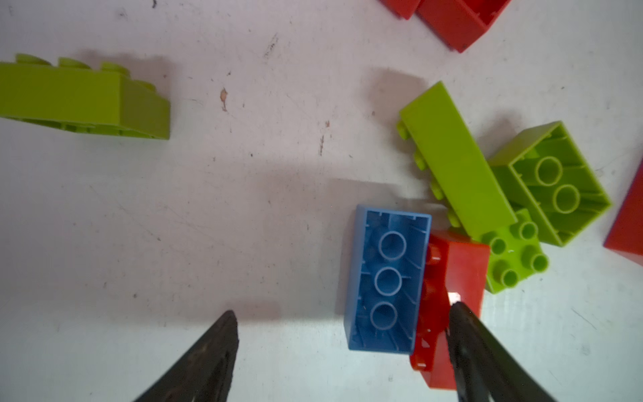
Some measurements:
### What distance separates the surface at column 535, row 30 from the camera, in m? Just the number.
0.125

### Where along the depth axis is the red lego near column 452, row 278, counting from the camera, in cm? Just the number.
10.0

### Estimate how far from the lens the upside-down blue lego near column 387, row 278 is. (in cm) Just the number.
11.1

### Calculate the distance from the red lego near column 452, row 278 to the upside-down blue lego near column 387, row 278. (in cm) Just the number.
2.8

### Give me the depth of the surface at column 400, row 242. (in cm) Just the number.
10.8

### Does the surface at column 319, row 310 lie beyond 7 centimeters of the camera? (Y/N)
Y

